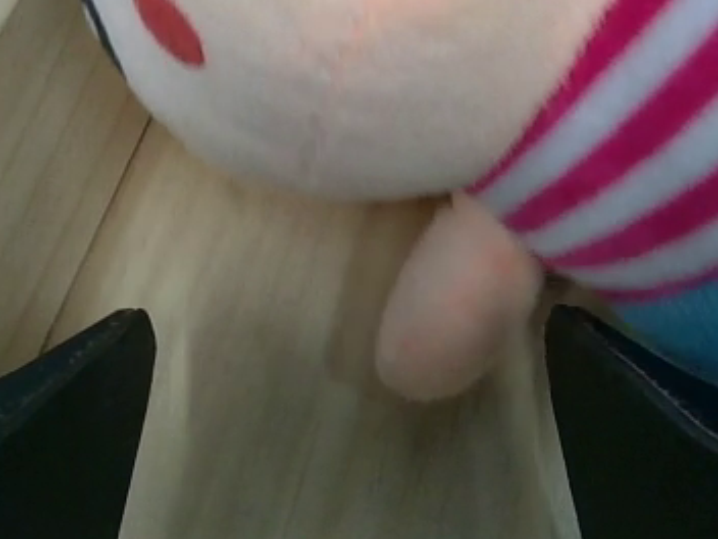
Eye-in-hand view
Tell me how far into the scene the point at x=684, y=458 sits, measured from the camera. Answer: About 89mm
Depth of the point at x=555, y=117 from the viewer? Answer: About 101mm
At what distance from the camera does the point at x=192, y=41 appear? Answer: About 104mm
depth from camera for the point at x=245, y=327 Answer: About 167mm
